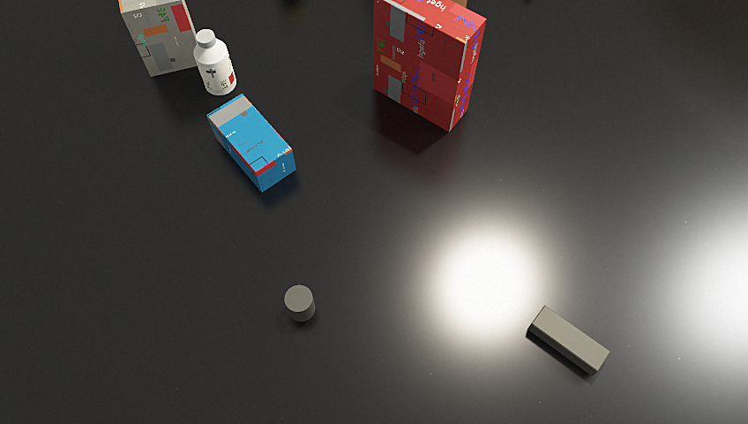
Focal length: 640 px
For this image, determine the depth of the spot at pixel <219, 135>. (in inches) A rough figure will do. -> 41 inches
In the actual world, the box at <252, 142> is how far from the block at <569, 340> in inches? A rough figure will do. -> 22 inches
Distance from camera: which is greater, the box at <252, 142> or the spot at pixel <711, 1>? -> the spot at pixel <711, 1>
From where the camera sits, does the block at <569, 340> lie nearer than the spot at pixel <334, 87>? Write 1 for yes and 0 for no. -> 1
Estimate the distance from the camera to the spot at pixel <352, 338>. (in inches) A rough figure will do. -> 37 inches
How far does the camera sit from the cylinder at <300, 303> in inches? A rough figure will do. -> 36 inches
